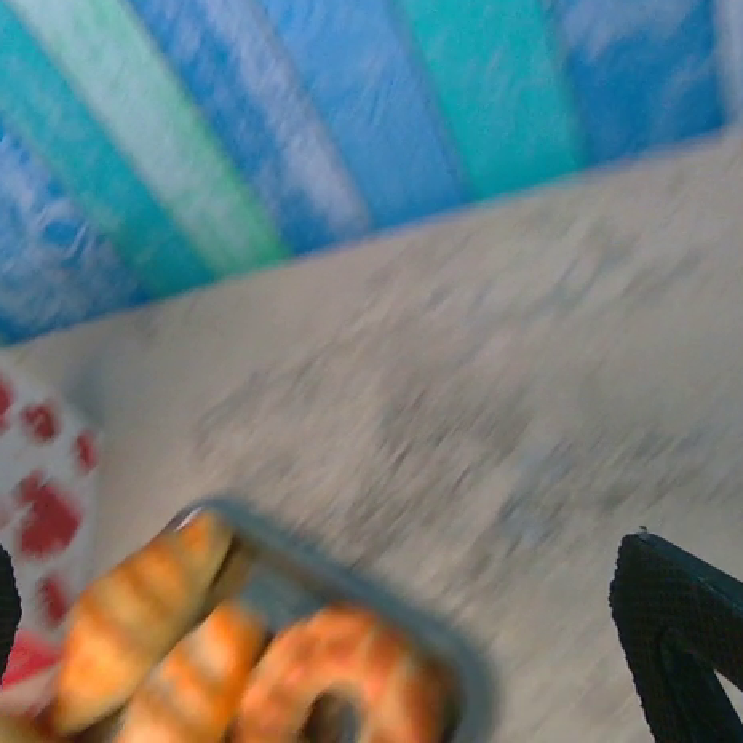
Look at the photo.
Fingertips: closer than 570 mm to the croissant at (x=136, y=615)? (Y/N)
Y
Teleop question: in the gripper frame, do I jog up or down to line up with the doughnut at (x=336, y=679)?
down
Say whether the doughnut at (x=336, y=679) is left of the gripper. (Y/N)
N
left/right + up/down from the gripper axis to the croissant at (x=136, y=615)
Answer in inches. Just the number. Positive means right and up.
(-4.1, -9.3)
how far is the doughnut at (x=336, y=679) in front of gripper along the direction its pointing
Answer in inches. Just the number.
5.1
